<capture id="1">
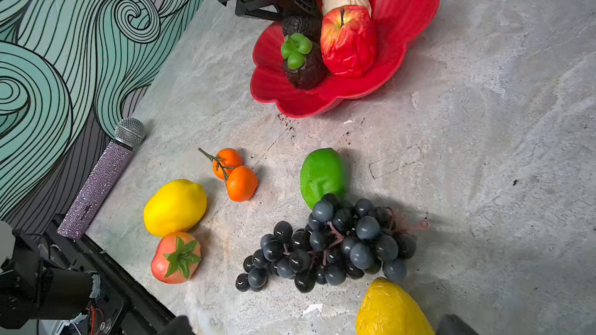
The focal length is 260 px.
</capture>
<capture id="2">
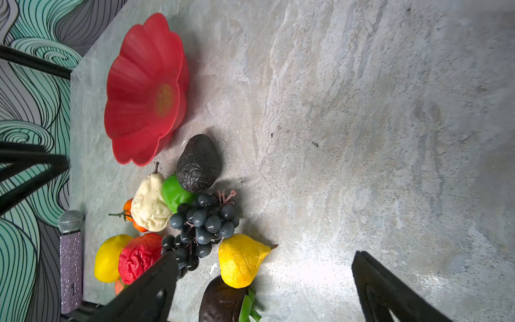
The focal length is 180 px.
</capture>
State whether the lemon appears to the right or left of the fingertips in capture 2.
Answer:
Left
